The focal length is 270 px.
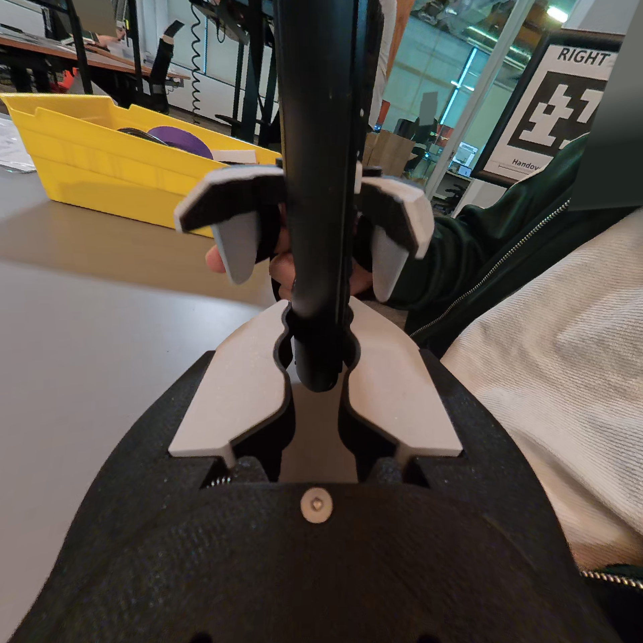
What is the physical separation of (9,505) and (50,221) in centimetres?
31.0

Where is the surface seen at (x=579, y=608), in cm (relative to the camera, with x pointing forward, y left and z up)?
(4.1, -4.0, -4.4)

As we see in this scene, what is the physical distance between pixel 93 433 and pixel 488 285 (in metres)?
0.350

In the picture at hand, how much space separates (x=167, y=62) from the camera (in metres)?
2.804

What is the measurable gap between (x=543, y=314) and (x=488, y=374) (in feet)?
0.221

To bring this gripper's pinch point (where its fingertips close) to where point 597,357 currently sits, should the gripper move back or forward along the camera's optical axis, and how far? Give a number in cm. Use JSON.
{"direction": "forward", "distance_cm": 4.4}

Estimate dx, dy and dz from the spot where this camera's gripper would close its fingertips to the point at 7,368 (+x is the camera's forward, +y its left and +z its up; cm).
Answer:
(2.8, 19.9, -4.0)

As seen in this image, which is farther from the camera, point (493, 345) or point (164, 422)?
point (493, 345)

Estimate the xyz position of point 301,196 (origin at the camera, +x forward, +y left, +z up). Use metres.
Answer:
(0.076, 0.006, 0.035)

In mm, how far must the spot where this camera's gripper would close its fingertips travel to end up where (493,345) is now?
199

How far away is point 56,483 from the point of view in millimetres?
137

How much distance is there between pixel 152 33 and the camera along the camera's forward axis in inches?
190.63

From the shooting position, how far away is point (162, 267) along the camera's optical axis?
0.301 m

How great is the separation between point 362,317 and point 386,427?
2.02 inches

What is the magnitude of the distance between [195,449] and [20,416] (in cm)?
17.1

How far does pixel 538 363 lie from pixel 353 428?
223 mm

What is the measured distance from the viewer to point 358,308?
116 millimetres

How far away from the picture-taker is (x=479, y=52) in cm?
435.3

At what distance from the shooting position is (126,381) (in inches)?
7.41

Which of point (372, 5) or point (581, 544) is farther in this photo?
point (581, 544)

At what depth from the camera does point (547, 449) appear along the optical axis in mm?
178

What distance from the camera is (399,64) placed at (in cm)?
461.2

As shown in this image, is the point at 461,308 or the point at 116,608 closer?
the point at 116,608

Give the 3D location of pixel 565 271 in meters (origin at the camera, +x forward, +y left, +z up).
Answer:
(0.225, -0.203, 0.042)

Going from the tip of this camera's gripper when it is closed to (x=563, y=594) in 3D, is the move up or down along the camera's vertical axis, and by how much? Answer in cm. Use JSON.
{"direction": "down", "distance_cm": 5.3}

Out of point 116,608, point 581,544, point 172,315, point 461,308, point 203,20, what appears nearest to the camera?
point 116,608

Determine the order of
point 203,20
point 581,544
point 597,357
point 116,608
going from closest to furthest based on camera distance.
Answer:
1. point 116,608
2. point 581,544
3. point 597,357
4. point 203,20
